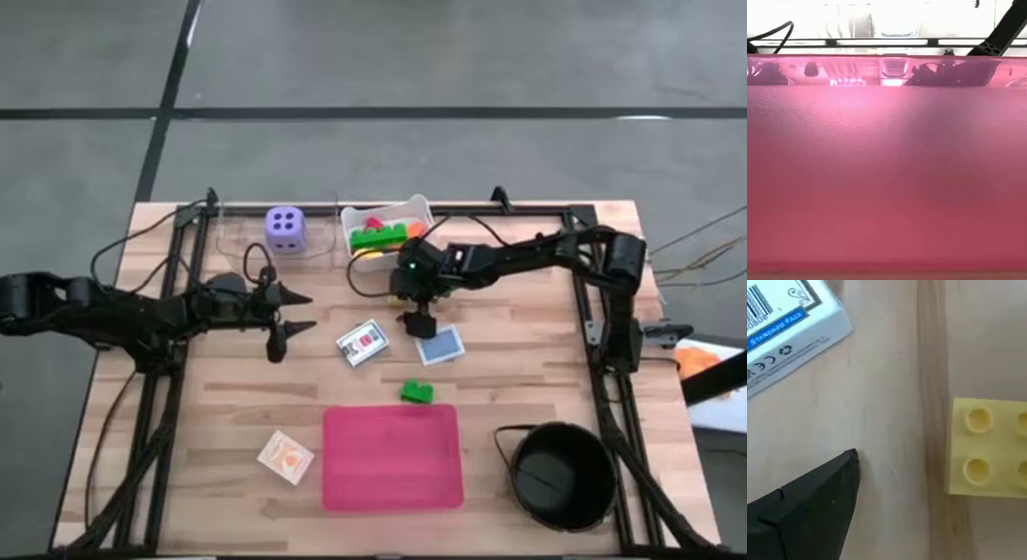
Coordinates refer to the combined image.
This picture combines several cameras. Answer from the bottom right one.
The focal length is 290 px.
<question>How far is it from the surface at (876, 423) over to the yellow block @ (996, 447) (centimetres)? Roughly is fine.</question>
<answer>5 centimetres</answer>
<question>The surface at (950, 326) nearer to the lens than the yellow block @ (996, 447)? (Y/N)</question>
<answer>N</answer>
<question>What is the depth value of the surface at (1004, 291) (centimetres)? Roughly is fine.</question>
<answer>12 centimetres</answer>
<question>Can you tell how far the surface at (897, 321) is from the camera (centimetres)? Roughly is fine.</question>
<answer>12 centimetres</answer>
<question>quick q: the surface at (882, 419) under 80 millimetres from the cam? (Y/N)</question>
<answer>N</answer>
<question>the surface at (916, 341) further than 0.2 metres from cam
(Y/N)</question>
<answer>N</answer>
